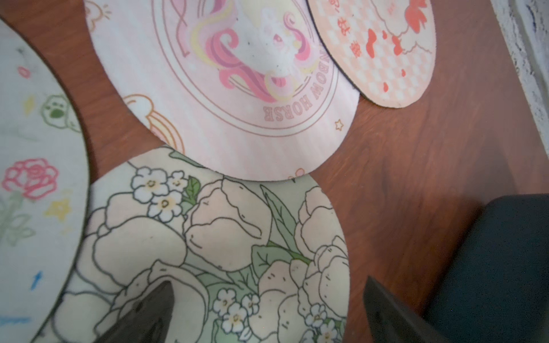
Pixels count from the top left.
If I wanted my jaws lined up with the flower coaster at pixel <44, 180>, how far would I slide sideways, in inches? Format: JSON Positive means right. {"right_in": -3.6}
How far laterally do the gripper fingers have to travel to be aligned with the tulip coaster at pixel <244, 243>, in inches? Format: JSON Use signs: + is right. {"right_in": -0.6}
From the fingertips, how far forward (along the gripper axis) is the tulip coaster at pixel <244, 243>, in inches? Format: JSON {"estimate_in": 0.8}
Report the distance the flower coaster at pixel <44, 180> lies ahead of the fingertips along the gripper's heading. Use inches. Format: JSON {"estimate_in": 0.2}
